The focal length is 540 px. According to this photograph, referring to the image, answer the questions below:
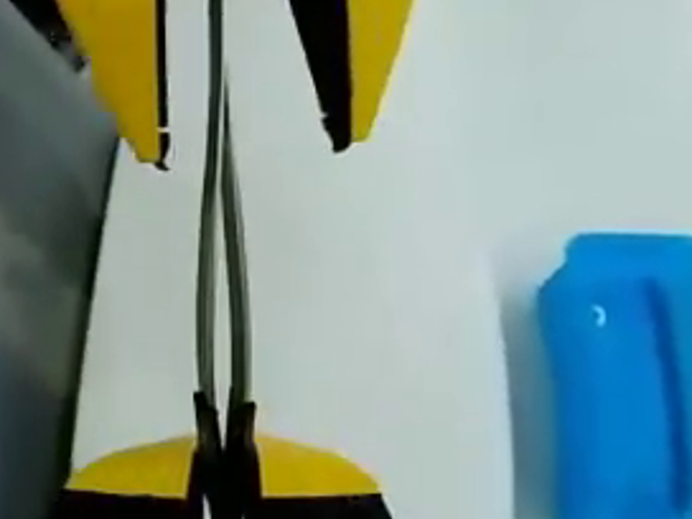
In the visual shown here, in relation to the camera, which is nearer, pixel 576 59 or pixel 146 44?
pixel 146 44

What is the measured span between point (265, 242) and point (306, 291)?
3.6cm

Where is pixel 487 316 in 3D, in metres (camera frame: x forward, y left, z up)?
(0.302, -0.082, -0.034)

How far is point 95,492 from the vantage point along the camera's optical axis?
2.91 inches

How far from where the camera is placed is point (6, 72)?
0.236 m

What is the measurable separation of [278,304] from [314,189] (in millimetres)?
76

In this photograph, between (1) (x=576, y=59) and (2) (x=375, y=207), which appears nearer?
(2) (x=375, y=207)

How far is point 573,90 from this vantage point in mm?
405

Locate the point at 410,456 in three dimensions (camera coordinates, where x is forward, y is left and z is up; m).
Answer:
(0.260, -0.036, -0.099)

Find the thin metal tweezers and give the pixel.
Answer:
[214, 214]

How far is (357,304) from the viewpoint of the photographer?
29.2 cm

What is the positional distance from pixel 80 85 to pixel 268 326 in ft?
0.610

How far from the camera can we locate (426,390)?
0.910 ft

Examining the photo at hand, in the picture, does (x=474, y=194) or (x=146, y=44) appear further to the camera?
(x=474, y=194)

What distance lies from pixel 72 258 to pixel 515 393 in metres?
0.263

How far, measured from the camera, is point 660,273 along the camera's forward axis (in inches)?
12.54

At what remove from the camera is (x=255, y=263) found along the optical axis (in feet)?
0.956

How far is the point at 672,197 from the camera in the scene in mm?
373
